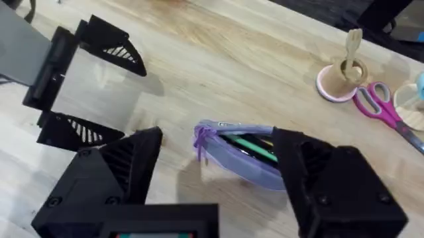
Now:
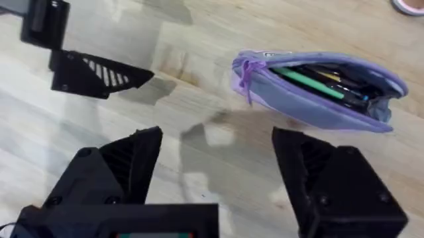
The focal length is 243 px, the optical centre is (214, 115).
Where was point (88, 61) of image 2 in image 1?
[71, 121]
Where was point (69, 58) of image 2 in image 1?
[57, 119]
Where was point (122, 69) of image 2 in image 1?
[98, 129]
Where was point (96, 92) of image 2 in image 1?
[73, 146]
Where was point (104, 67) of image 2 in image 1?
[83, 127]
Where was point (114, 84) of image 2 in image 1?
[90, 141]
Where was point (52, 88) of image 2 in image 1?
[38, 141]
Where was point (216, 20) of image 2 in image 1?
[184, 94]
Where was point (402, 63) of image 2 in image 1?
[329, 137]
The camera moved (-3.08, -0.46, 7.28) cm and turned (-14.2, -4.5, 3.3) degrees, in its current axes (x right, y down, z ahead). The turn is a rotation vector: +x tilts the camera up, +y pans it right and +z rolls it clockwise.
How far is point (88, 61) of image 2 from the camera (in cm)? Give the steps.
Same point in image 1: (71, 121)
Lens distortion: small
With the camera's turn undone = (71, 121) rotated by (14.2, 4.5, -3.3) degrees = (92, 69)
Shift in y = 69 − 61 = 8 px, too small to triangulate
Estimated depth ≈ 24.6 cm
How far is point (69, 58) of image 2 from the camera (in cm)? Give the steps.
Same point in image 1: (57, 119)
Lens distortion: small
With the camera's turn undone = (57, 119) rotated by (14.2, 4.5, -3.3) degrees = (79, 67)
Shift in x = 79 − 69 = 10 px
Pixels from centre = 79 − 214 = -135 px
Depth = (focal length × move right − pixels from centre × move ahead) / shift = (243 × (-3.08) − (-135) × 7.28) / 10 = (-748.44 − (-982.8)) / 10 = 234.36 / 10 = 23.4 cm
